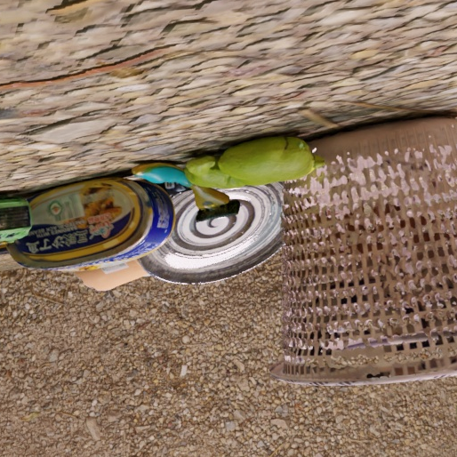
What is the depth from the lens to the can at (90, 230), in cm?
70.8
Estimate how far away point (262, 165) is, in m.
0.612
